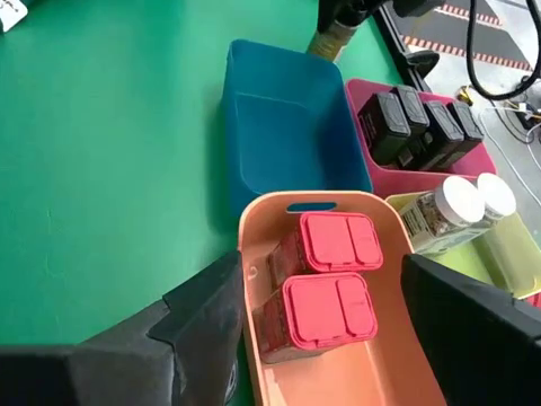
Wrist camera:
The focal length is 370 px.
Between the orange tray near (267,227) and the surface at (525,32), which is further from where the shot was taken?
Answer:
The surface at (525,32)
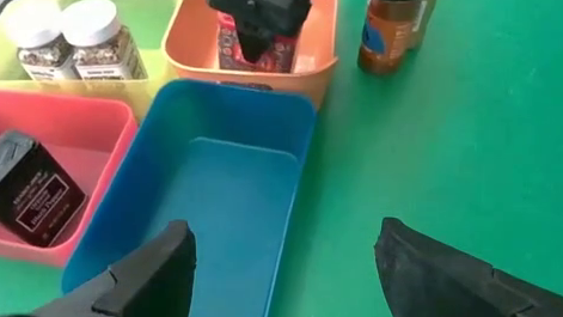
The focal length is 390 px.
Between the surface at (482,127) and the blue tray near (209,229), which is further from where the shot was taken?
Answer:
The surface at (482,127)
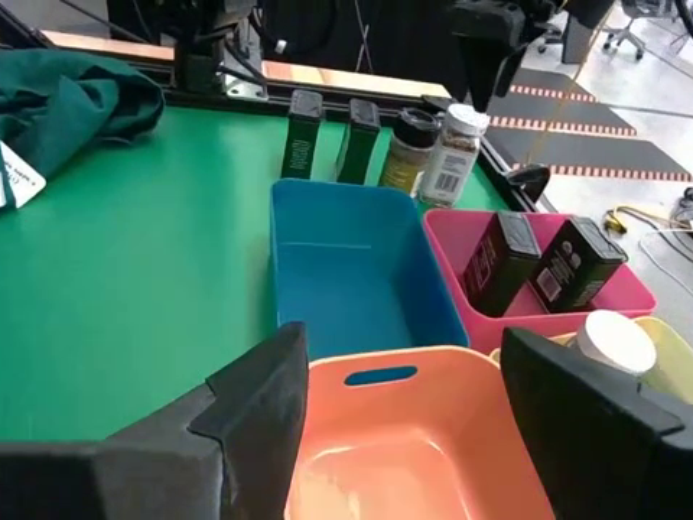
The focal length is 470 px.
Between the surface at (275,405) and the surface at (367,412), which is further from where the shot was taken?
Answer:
The surface at (367,412)
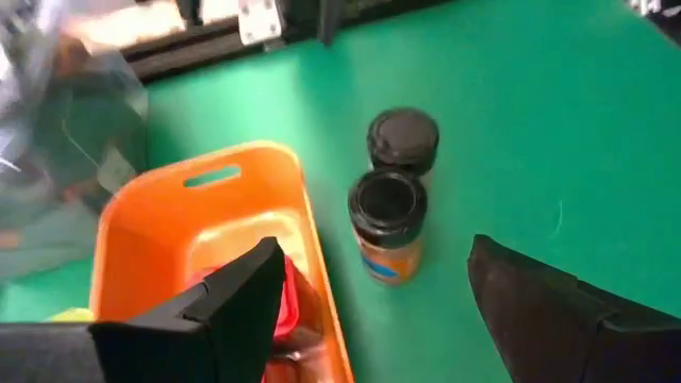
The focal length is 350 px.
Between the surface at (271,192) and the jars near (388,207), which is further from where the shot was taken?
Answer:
The surface at (271,192)
